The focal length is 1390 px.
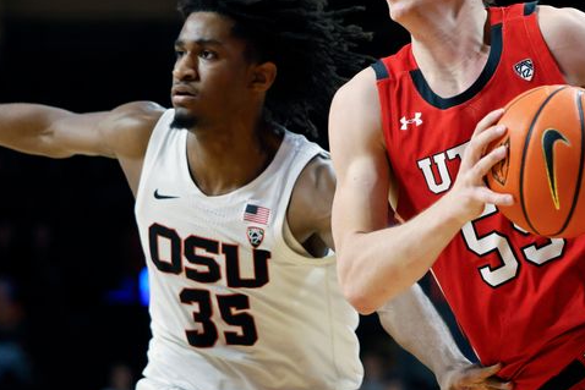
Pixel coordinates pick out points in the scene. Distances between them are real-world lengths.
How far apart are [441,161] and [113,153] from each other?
1.42m

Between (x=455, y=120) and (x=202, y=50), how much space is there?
1.21m

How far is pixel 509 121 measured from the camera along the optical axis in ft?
10.2

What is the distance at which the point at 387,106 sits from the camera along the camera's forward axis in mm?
3682

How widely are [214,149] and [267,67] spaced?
1.21 ft

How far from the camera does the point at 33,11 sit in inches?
692

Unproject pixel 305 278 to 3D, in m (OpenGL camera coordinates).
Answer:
(0.04, -0.26, -4.39)

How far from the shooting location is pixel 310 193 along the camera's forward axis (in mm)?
4372

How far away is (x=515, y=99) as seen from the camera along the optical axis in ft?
10.5

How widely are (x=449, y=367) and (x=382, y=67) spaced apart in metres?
0.87

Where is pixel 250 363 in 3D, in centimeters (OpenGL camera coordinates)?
(-13, -53, -435)

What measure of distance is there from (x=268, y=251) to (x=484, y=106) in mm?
1028

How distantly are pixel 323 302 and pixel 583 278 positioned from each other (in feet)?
3.62

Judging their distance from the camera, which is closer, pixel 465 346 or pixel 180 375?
pixel 180 375

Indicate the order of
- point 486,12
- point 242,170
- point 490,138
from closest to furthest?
point 490,138 → point 486,12 → point 242,170

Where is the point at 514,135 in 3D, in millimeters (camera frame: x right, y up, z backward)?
(492, 133, -3055)

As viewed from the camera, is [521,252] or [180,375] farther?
[180,375]

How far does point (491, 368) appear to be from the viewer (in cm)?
365

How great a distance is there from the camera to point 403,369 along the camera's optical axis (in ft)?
32.9

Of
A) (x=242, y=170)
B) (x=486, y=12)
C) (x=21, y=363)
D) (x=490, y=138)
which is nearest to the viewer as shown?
(x=490, y=138)

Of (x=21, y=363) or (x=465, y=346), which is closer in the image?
(x=465, y=346)

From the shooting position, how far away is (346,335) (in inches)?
176

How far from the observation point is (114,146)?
15.0 ft
